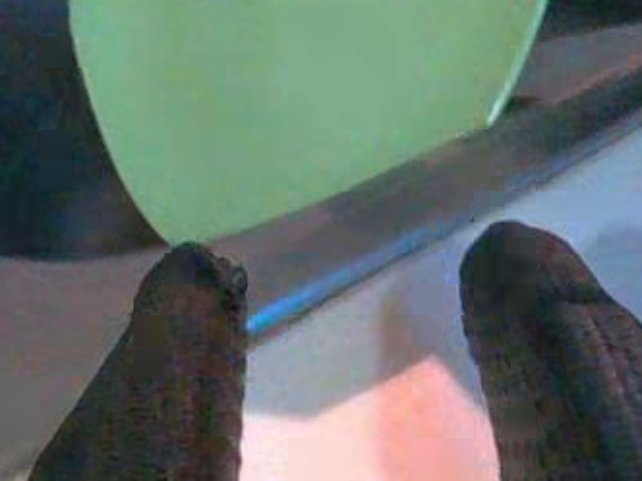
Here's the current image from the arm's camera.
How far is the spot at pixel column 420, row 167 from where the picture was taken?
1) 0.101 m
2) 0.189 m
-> 2
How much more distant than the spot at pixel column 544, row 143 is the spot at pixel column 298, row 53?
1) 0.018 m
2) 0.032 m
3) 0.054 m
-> 3
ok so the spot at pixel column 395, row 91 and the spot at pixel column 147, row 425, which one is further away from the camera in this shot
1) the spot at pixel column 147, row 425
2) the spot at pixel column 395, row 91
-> 2
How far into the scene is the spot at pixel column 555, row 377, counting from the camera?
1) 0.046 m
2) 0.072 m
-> 2
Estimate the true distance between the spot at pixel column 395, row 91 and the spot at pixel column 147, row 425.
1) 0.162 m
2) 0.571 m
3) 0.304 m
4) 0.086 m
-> 1
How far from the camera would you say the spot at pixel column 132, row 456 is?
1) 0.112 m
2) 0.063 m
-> 2
